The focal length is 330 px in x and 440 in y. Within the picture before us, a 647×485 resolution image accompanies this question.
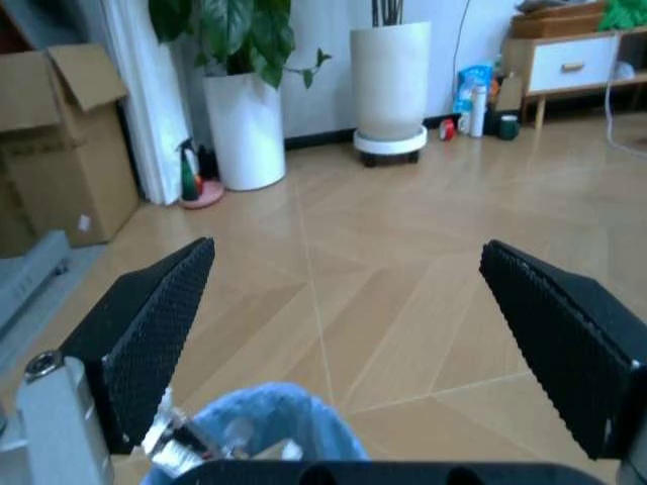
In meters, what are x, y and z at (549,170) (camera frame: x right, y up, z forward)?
(1.038, 0.258, 1.495)

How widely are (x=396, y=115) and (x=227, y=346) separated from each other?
3.864ft

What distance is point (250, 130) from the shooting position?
1.526m

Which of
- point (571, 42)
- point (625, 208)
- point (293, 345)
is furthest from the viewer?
point (571, 42)

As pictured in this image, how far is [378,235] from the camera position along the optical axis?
1.179 meters

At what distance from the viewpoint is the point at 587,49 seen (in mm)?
1798

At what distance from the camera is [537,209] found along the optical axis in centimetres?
122.6

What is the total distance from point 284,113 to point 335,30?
469 millimetres

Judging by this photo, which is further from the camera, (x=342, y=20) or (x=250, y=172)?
(x=342, y=20)

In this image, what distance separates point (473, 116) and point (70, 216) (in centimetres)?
205.1

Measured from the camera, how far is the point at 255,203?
1.494 meters

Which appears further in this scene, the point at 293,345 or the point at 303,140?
the point at 303,140

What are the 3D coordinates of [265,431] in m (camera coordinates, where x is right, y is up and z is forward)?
(-0.070, -0.170, 0.398)

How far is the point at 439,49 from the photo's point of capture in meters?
2.009

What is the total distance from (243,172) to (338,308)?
89.9cm

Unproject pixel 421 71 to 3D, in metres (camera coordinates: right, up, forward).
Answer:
(0.470, 0.624, 1.562)

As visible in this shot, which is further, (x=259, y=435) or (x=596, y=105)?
(x=596, y=105)

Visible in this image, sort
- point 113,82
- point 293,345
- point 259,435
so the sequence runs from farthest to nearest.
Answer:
point 113,82 → point 293,345 → point 259,435

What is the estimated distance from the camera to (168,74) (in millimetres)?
1454

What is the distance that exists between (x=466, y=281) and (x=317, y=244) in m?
0.495

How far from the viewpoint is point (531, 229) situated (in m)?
1.123

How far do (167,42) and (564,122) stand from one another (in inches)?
88.21

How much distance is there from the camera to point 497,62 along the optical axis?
6.738 ft
